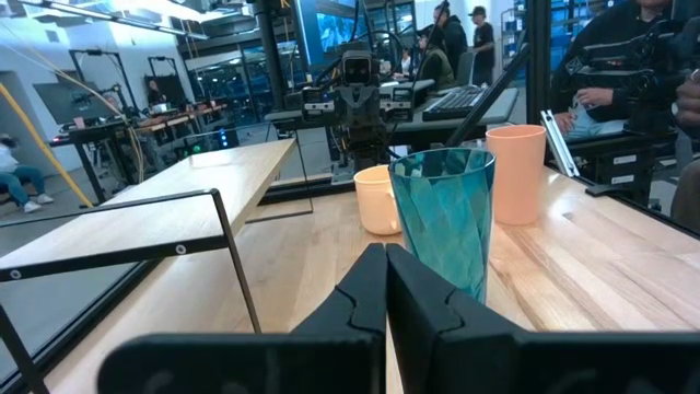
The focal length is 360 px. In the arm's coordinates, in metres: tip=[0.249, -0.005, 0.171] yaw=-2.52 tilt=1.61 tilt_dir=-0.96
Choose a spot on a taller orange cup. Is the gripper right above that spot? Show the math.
Taller orange cup: pixel (516, 142)
Going straight down, the gripper lands: below the image
Offset right in the image ≈ 0.197 m
Offset up in the image ≈ 0.358 m
Image right, in the arm's axes = (cos(yaw), sin(yaw)) = (cos(-2.52), sin(-2.52)) = (-0.813, -0.582)
Image up, in the arm's axes = (-sin(yaw), cos(yaw)) = (0.582, -0.813)
Move = offset right × image right + offset up × image up = 0.197 × (-0.813, -0.582) + 0.358 × (0.582, -0.813) = (0.048, -0.406) m
Target = tip + move = (0.249, -0.005) + (0.048, -0.406) = (0.297, -0.411) m
Length of the move = √(0.048² + (-0.406)²) = 0.409 m
Lined up (within 0.02 m)? 0.409 ≥ 0.02, so no
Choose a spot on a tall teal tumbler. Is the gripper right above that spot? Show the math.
Tall teal tumbler: pixel (439, 231)
Going straight down, the gripper lands: below the image
Offset right in the image ≈ 0.049 m
Offset up in the image ≈ 0.164 m
Image right, in the arm's axes = (cos(yaw), sin(yaw)) = (cos(-2.52), sin(-2.52)) = (-0.813, -0.582)
Image up, in the arm's axes = (-sin(yaw), cos(yaw)) = (0.582, -0.813)
Move = offset right × image right + offset up × image up = 0.049 × (-0.813, -0.582) + 0.164 × (0.582, -0.813) = (0.056, -0.162) m
Target = tip + move = (0.249, -0.005) + (0.056, -0.162) = (0.305, -0.167) m
Length of the move = √(0.056² + (-0.162)²) = 0.171 m
Lined up (within 0.02 m)? 0.171 ≥ 0.02, so no
